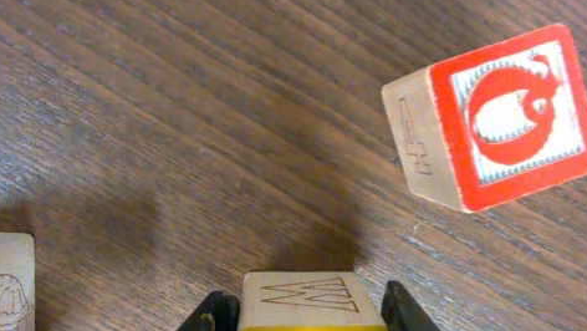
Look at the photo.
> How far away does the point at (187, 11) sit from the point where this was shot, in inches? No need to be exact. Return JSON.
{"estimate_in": 4}
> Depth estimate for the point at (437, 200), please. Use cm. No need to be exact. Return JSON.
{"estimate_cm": 9}
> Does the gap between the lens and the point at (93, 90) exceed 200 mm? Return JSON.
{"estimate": false}
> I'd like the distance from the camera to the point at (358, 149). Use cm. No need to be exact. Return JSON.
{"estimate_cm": 11}
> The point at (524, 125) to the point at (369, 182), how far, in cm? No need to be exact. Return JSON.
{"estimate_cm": 4}
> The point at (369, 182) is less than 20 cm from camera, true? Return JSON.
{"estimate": true}
